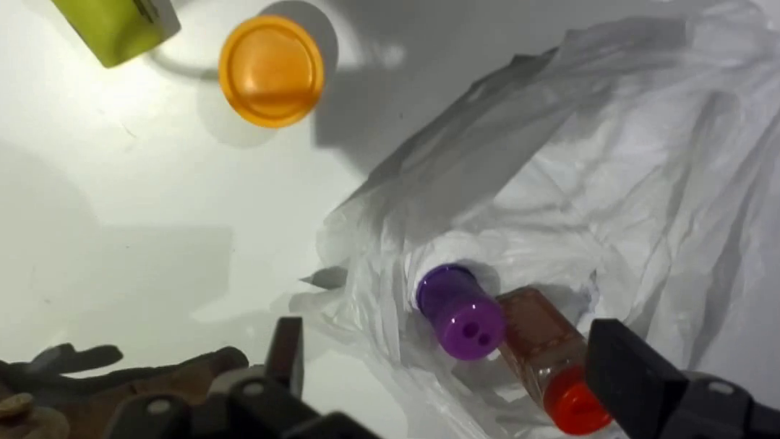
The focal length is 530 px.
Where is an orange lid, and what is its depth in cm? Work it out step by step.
Pixel: (272, 73)
Opposite edges: (232, 32), (310, 110)
Apparent span = sqrt((310 - 232)^2 + (110 - 32)^2) = 110 px
Actual span: about 5.0 cm
Distance = focal length * actual span / apparent span = 530 * 5.0 / 110 = 24.1 cm
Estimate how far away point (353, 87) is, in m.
0.316
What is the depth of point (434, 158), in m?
0.296
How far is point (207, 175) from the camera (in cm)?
32.6
